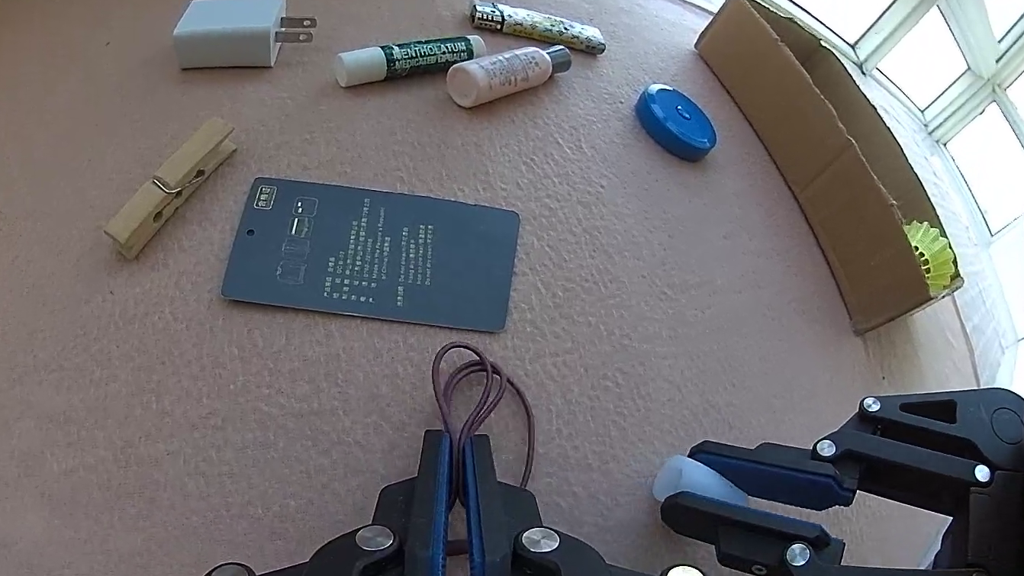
I'm trying to figure out if the cardboard box or the dark card is closer to the camera. Which?
1) the cardboard box
2) the dark card
2) the dark card
Roughly how far is the wooden clothespin at column 209, row 146 from the dark card at column 315, row 246 in the actual scene?
1) 11.8 centimetres
2) 5.5 centimetres
3) 8.0 centimetres
4) 17.3 centimetres
2) 5.5 centimetres
What's the end-to-end length of the dark card?
1) 9.6 centimetres
2) 19.9 centimetres
3) 4.6 centimetres
1) 9.6 centimetres
Report the depth value at the wooden clothespin.
1) 13.9 centimetres
2) 8.3 centimetres
3) 5.0 centimetres
4) 3.0 centimetres
1) 13.9 centimetres
